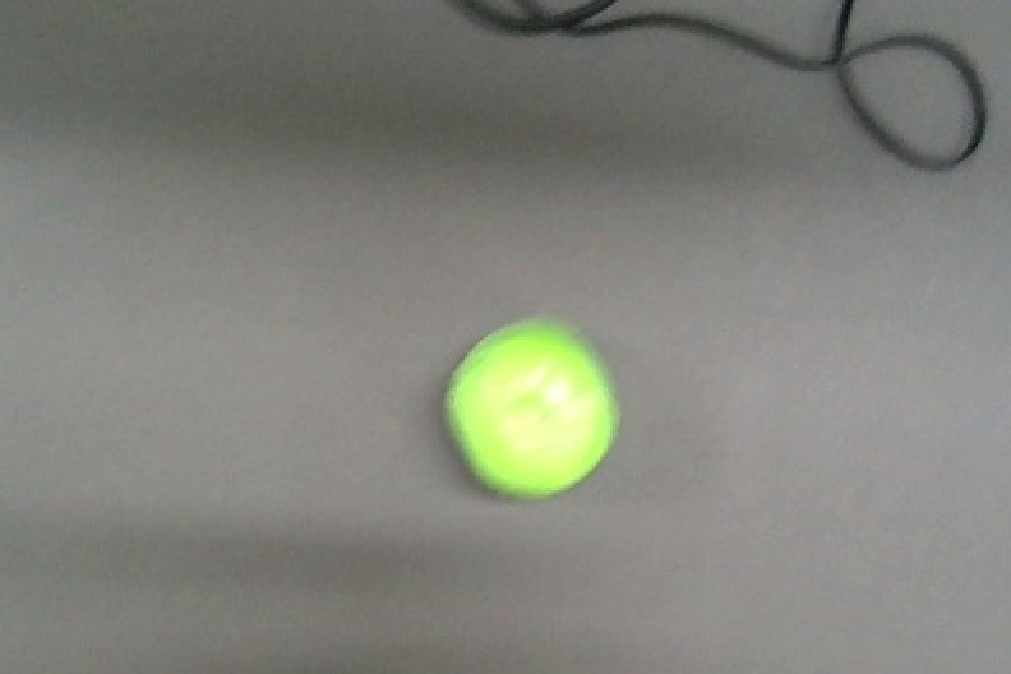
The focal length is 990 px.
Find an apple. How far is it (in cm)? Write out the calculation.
Location: (534, 409)
Opposite edges: (490, 336), (573, 486)
Size in pixels = sqrt((573 - 490)^2 + (486 - 336)^2) = 171 px
Actual size ≈ 6.9 cm
Distance from the camera = focal length * actual size / size in pixels = 990 * 6.9 / 171 = 39.9 cm
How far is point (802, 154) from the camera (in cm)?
44.2
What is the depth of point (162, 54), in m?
0.44
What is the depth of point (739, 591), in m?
0.46
